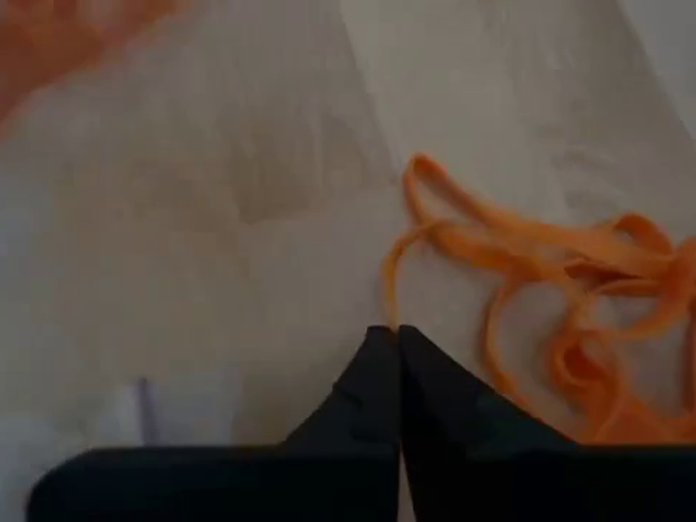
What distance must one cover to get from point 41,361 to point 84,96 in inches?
2.92

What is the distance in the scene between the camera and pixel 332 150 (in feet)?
0.433

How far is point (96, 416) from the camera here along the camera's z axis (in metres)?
0.112

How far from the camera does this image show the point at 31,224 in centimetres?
12.4

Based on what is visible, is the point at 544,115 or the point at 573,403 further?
the point at 544,115

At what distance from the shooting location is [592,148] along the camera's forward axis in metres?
0.134

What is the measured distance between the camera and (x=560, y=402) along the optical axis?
114 millimetres

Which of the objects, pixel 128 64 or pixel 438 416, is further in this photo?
pixel 128 64

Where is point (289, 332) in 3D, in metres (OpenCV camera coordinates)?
(-0.015, 0.018, 0.118)

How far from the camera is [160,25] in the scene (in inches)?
5.58

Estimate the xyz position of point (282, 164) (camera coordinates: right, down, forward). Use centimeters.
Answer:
(-1.8, -2.7, 13.0)

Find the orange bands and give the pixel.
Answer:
(616,313)

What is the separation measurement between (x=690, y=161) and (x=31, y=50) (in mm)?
195

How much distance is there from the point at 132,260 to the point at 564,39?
142mm

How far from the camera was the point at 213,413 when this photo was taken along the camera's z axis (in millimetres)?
112

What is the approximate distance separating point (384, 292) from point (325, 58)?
7.3 cm

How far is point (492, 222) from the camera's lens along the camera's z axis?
0.410 feet

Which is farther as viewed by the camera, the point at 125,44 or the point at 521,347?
the point at 125,44
